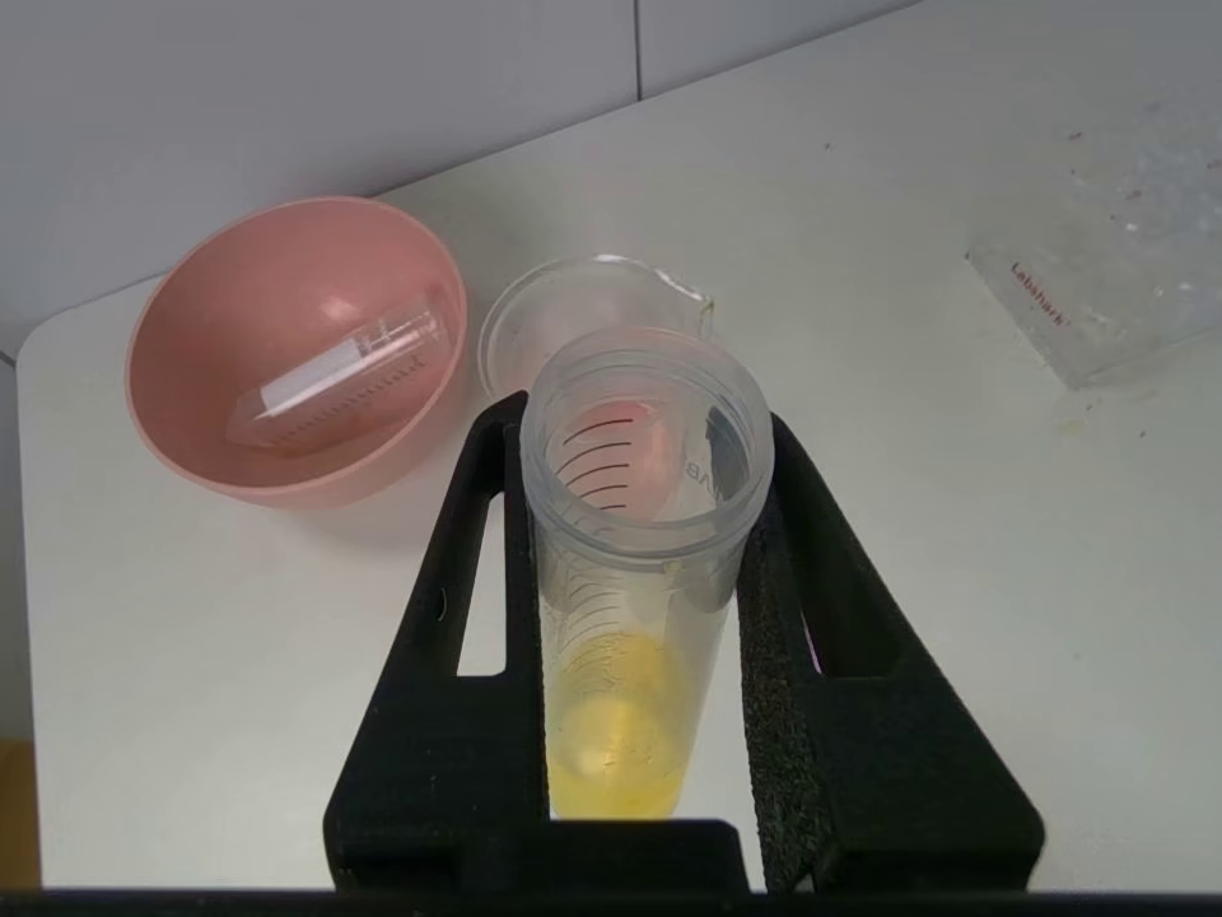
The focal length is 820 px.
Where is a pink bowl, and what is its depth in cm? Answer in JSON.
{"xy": [322, 259], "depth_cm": 40.0}
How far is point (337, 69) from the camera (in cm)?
40.6
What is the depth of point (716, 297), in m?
0.421
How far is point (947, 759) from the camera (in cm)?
7.0
